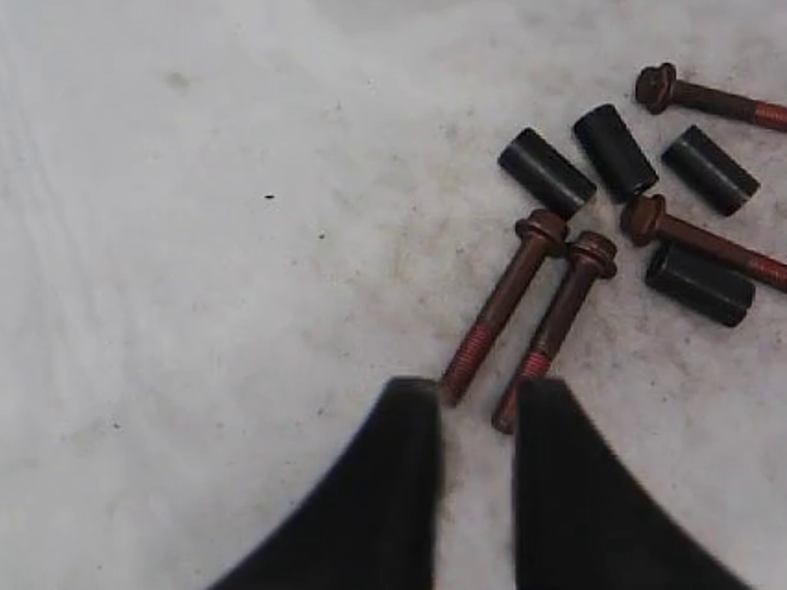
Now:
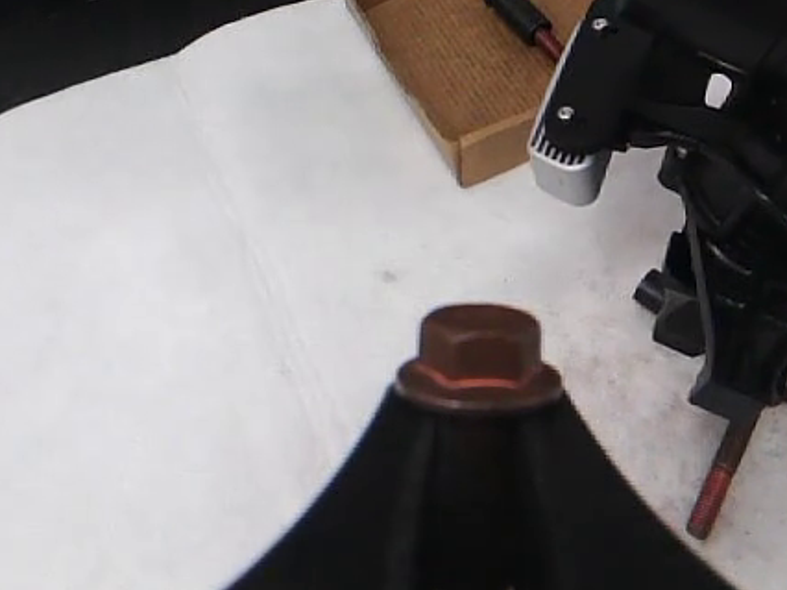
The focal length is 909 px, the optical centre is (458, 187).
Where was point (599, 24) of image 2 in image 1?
moved
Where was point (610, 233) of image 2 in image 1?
[478, 66]
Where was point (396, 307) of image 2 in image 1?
[181, 122]
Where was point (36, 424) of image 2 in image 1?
out of view
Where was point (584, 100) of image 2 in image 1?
moved
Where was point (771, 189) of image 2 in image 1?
moved
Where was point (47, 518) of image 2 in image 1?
out of view
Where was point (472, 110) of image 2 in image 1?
out of view
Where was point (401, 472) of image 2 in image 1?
on the gripper
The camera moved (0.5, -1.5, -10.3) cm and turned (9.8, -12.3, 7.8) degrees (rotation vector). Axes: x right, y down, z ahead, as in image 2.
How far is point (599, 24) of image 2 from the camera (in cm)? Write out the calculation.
Match in image 1: it moved, so can't triangulate
Depth ≈ 29.3 cm
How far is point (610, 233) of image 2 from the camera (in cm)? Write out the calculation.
Match in image 1: (478, 66)
Lens distortion: small
Corrected for the turn = (478, 66) rotated by (-9.8, 12.3, -7.8) degrees = (670, 206)
Parallax in x = 670 - 610 = 60 px
Pixels from centre = 670 - 458 = 212 px
Depth = (focal length * move right - pixels from centre * move ahead) / parallax = (909 * 0.5 - 212 * (-10.3)) / 60 = (454.5 - (-2183.6)) / 60 = 2638.1 / 60 = 44.0 cm
